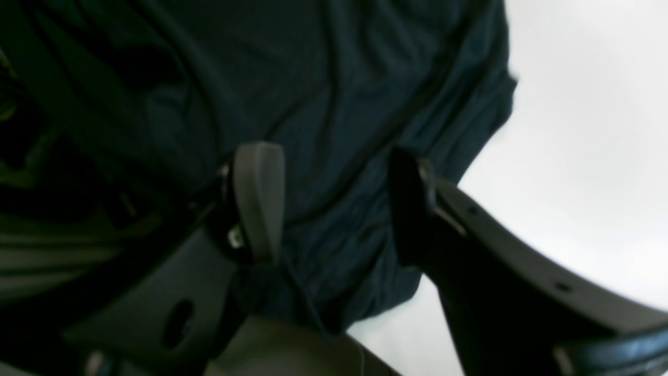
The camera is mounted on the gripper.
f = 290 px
- distance camera the surface at [502, 63]
Use mm.
- approx. 198 millimeters
- Compute the depth of the surface at [251, 27] in camera coordinates. Use mm.
- approx. 209 millimeters
- Depth estimate for the surface at [100, 20], please. Use mm.
- approx. 208 millimeters
- how far apart the surface at [100, 20] and the surface at [251, 27]
Use mm.
- approx. 112 millimeters
